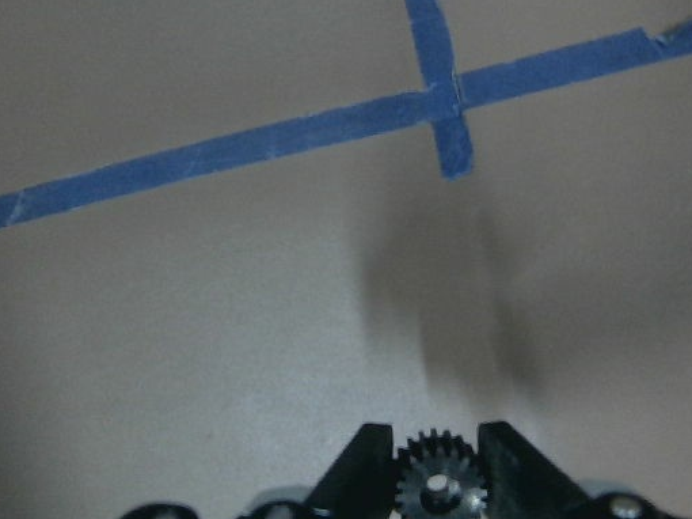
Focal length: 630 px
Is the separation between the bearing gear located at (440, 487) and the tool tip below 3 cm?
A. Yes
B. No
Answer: A
